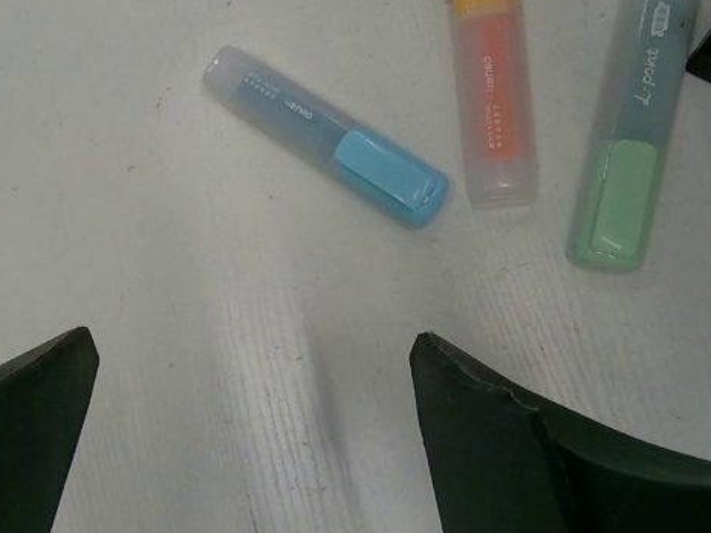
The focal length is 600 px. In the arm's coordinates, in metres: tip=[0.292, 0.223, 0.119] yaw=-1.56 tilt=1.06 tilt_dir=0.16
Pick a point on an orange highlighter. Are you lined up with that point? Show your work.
Orange highlighter: at (490, 58)
Spot straight below the gripper: (327, 358)
Gap right in the image: about 0.067 m
Gap up in the image: about 0.112 m
Image right, in the arm's axes = (cos(yaw), sin(yaw)) = (cos(-1.56), sin(-1.56)) = (0.011, -1.000)
Image up, in the arm's axes = (-sin(yaw), cos(yaw)) = (1.000, 0.011)
Move = gap right * image right + gap up * image up = 0.067 * (0.011, -1.000) + 0.112 * (1.000, 0.011) = (0.113, -0.066) m
Goal = tip + move = (0.292, 0.223) + (0.113, -0.066) = (0.405, 0.157) m
Length of the move = sqrt(0.113^2 + (-0.066)^2) = 0.131 m
Lined up (within 0.02 m)? 0.131 >= 0.02, so no
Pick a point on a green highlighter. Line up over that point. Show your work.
Green highlighter: at (629, 119)
Spot straight below the gripper: (327, 358)
Gap right in the image: about 0.114 m
Gap up in the image: about 0.084 m
Image right, in the arm's axes = (cos(yaw), sin(yaw)) = (cos(-1.56), sin(-1.56)) = (0.011, -1.000)
Image up, in the arm's axes = (-sin(yaw), cos(yaw)) = (1.000, 0.011)
Move = gap right * image right + gap up * image up = 0.114 * (0.011, -1.000) + 0.084 * (1.000, 0.011) = (0.085, -0.113) m
Goal = tip + move = (0.292, 0.223) + (0.085, -0.113) = (0.377, 0.110) m
Length of the move = sqrt(0.085^2 + (-0.113)^2) = 0.141 m
Already lined up (within 0.02 m)? 0.141 >= 0.02, so no
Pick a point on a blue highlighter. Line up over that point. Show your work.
Blue highlighter: at (331, 135)
Spot straight below the gripper: (327, 358)
Gap right in the image: about 0.005 m
Gap up in the image: about 0.089 m
Image right, in the arm's axes = (cos(yaw), sin(yaw)) = (cos(-1.56), sin(-1.56)) = (0.011, -1.000)
Image up, in the arm's axes = (-sin(yaw), cos(yaw)) = (1.000, 0.011)
Move = gap right * image right + gap up * image up = 0.005 * (0.011, -1.000) + 0.089 * (1.000, 0.011) = (0.089, -0.004) m
Goal = tip + move = (0.292, 0.223) + (0.089, -0.004) = (0.381, 0.219) m
Length of the move = sqrt(0.089^2 + (-0.004)^2) = 0.089 m
Already lined up (within 0.02 m)? 0.089 >= 0.02, so no
